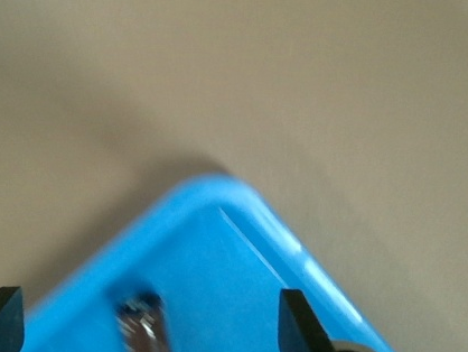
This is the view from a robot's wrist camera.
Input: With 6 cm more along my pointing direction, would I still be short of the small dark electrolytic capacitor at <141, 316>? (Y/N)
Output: Y
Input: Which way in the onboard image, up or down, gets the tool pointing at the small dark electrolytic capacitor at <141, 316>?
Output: down
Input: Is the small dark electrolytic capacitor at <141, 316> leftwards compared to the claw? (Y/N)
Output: Y
